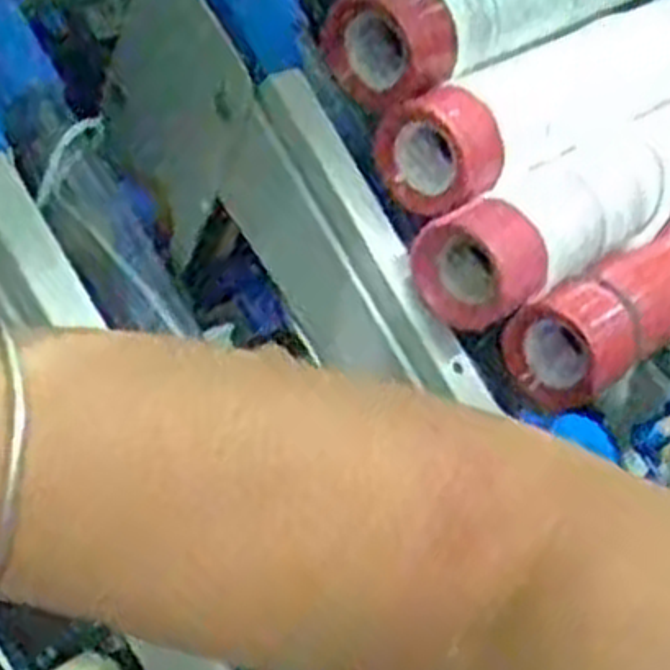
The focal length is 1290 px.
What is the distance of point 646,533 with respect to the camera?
285 mm

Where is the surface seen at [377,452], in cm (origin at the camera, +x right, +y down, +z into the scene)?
(1.0, 2.7, 29.1)

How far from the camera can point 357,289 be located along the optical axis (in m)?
0.507

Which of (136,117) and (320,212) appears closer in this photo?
(320,212)

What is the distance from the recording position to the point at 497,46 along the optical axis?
542mm

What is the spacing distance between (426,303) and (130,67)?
16.2 centimetres

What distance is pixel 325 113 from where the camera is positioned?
20.05 inches

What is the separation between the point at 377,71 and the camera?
513mm

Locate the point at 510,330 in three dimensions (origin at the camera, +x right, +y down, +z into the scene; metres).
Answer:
(0.069, -0.002, 0.506)

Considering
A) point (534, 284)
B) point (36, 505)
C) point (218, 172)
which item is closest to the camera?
point (36, 505)

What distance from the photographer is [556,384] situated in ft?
1.674

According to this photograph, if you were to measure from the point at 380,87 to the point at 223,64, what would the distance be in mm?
61

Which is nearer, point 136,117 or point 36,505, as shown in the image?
point 36,505

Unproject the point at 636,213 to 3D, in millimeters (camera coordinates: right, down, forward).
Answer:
(128, -52, 542)

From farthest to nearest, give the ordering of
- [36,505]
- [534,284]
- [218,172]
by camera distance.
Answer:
1. [218,172]
2. [534,284]
3. [36,505]

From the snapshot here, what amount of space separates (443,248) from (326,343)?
0.072 metres

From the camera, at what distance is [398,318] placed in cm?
49.9

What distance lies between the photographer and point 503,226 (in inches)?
19.07

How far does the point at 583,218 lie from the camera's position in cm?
52.4

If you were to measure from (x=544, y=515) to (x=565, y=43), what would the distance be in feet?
1.107

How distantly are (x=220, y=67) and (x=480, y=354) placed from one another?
0.151 m

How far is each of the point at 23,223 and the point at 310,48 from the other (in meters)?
0.158

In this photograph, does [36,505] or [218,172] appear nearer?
[36,505]
